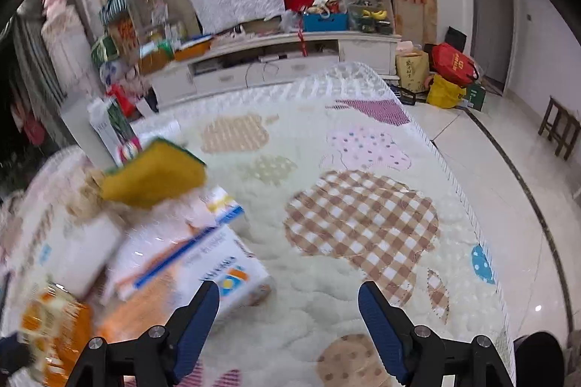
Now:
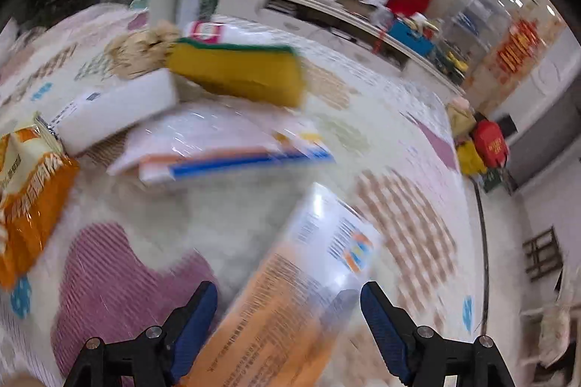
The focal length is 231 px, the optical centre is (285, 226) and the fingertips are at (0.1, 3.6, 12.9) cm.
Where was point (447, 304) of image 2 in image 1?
[444, 271]
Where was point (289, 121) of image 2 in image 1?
[199, 200]
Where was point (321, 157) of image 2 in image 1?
[232, 216]
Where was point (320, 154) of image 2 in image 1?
[231, 214]
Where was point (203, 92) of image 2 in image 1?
[139, 209]
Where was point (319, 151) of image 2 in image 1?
[229, 212]
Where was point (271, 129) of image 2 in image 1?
[185, 218]
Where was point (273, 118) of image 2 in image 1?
[187, 205]
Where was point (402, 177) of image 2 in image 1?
[340, 173]
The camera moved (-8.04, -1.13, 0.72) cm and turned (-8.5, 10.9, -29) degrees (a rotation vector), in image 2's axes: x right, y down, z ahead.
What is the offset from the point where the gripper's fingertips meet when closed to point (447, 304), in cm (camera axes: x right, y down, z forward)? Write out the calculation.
In image 1: (444, 271)
Lens distortion: too large to triangulate
Depth by eye ≈ 16.2 cm
Right of the camera ≈ 14.6 cm
Down from the camera ≈ 7.0 cm
Offset = (right, down, depth) − fingertips = (14.6, 7.0, 16.2) − (0.1, 3.6, 12.9) = (14.5, 3.4, 3.3) cm
Is that point where the fingertips would close? no
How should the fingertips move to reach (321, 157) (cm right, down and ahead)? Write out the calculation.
In image 1: (232, 216)
Lens distortion: small
Corrected for the turn = (232, 216) rotated by (8.5, -10.9, 29) degrees = (205, 142)
Shift in x = 205 − 321 = -116 px
Pixels from centre = 205 − 285 = -80 px
Depth = (focal length × move right − pixels from centre × move ahead) ÷ shift = (231 × (-8.04) − (-80) × 0.72) ÷ (-116) = (-1857.24 − (-57.6)) ÷ (-116) = -1799.64 ÷ (-116) = 15.5 cm
Right of the camera ≈ 2.5 cm
Down from the camera ≈ -4.8 cm
Offset = (right, down, depth) − fingertips = (2.5, -4.8, 15.5) − (0.1, 3.6, 12.9) = (2.4, -8.4, 2.6) cm
Is that point where the fingertips would close? no
